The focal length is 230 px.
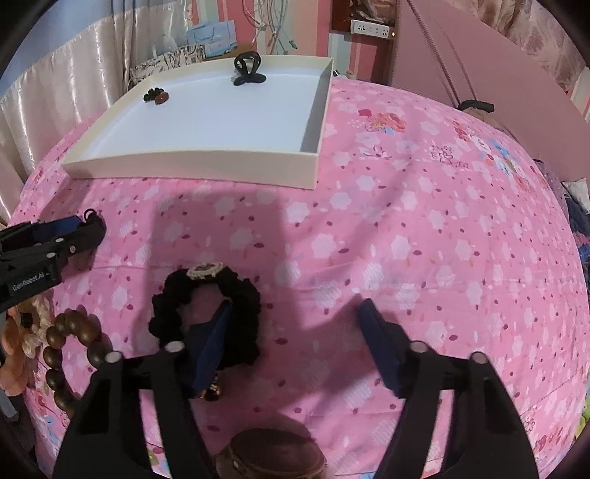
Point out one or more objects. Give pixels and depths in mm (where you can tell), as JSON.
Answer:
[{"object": "brown wooden bead bracelet", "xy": [57, 353]}, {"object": "round ornament", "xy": [243, 294], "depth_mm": 113}]

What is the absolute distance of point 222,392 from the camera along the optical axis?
0.10m

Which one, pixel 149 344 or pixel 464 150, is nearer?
pixel 149 344

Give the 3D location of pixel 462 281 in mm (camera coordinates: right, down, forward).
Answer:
(113, 27, 122)

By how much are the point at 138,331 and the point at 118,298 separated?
0.03 meters

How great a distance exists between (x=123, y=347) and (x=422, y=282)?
195mm

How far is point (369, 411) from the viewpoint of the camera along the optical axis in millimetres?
90

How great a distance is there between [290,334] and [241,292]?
34mm

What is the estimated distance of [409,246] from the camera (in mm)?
136

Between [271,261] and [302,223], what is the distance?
1.31 inches

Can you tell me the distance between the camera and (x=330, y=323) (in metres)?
0.12

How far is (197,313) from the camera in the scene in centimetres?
11.8

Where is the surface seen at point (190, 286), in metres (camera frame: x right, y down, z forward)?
(-0.061, 0.026, 0.122)

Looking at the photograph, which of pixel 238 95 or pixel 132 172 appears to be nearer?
pixel 132 172

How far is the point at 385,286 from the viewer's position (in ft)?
0.41

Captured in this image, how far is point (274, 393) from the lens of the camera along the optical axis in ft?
0.32

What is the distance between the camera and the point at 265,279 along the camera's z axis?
129 millimetres

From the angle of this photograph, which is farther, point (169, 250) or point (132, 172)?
point (132, 172)
